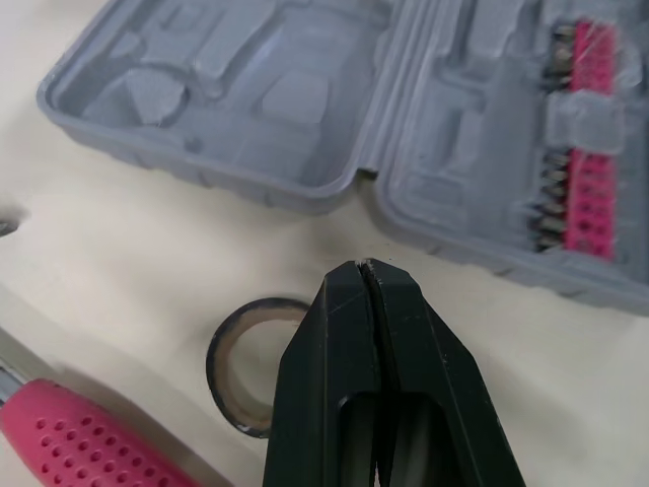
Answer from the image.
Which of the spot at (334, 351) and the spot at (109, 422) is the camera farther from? The spot at (109, 422)
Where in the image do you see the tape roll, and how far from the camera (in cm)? (225, 391), 12.7cm
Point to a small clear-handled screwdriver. Can't see any small clear-handled screwdriver
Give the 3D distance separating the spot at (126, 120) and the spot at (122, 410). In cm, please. Approximately 11.3cm
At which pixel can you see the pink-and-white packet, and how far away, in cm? Not in the image
